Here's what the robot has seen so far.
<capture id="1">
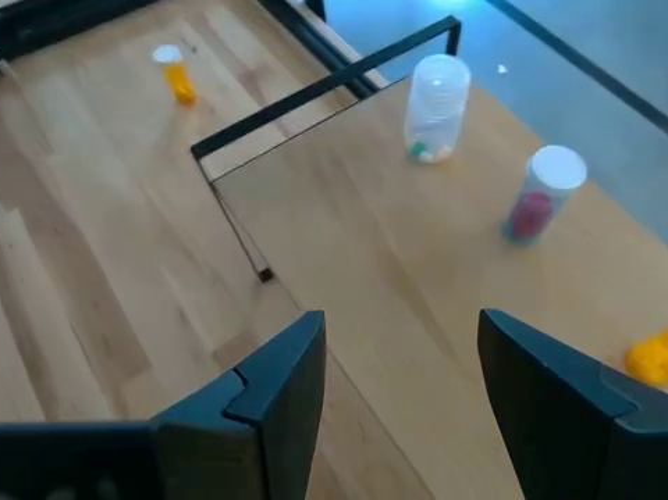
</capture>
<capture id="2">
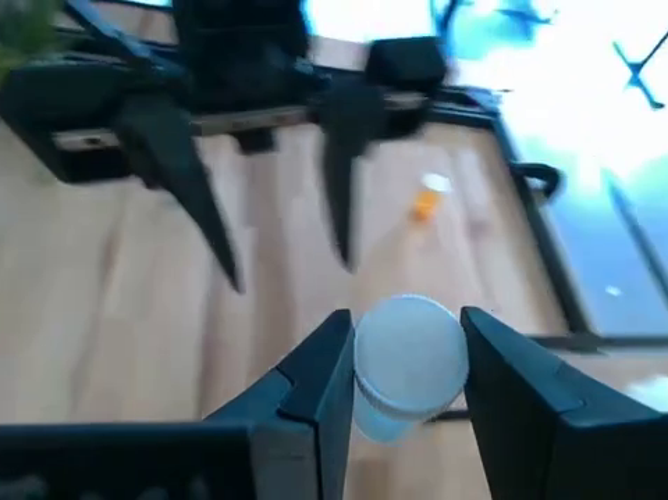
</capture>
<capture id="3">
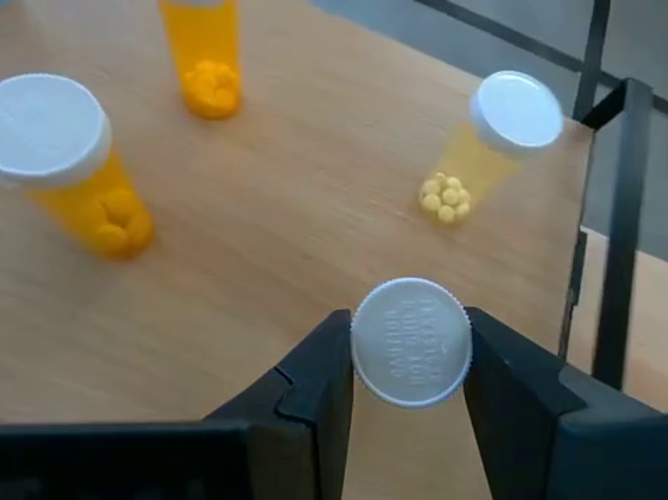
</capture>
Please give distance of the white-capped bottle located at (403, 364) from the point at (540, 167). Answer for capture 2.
60.9 centimetres
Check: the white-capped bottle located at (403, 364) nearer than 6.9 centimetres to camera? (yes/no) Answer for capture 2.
No
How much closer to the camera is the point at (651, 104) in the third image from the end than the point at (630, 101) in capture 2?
99.1 centimetres
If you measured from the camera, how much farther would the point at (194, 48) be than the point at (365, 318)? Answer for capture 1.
32.4 centimetres
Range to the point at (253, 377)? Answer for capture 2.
42.0 centimetres
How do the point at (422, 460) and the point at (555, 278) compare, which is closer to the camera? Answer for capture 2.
The point at (422, 460)
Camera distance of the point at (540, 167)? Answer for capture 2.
61.7 centimetres
